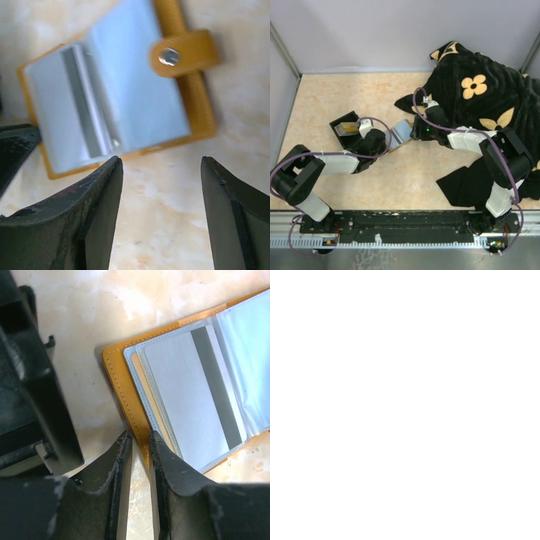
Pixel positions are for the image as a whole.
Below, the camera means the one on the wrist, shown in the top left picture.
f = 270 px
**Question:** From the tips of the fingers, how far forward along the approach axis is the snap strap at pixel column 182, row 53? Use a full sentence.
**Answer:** Only counting the approach direction, the snap strap at pixel column 182, row 53 is forward of the fingertip plane by 1.8 in.

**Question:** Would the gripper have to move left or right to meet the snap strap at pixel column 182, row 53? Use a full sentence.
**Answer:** To center on the snap strap at pixel column 182, row 53, the arm must translate right.

